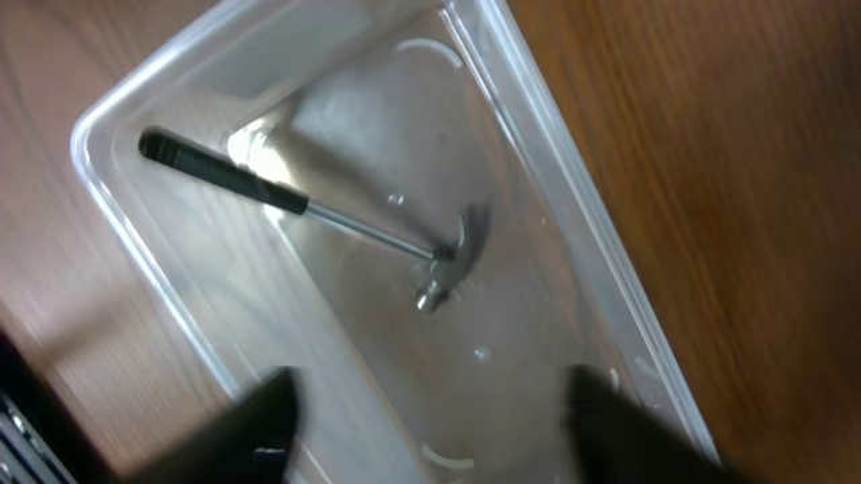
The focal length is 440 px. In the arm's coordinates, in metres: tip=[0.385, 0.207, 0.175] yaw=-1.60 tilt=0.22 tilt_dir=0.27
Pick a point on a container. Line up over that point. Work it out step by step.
Container: at (374, 100)
Going straight down, the gripper lands at: (447, 230)
Gap right in the image ≈ -0.044 m
Gap up in the image ≈ 0.080 m
Image right, in the arm's axes = (cos(yaw), sin(yaw)) = (cos(-1.60), sin(-1.60)) = (-0.029, -1.000)
Image up, in the arm's axes = (-sin(yaw), cos(yaw)) = (1.000, -0.029)
Move = gap right * image right + gap up * image up = -0.044 * (-0.029, -1.000) + 0.080 * (1.000, -0.029) = (0.081, 0.042) m
New position = tip + move = (0.385, 0.207) + (0.081, 0.042) = (0.466, 0.249) m
Distance to move = sqrt(0.081^2 + 0.042^2) = 0.091 m
Lined up before moving (within 0.02 m)? 0.091 >= 0.02, so no
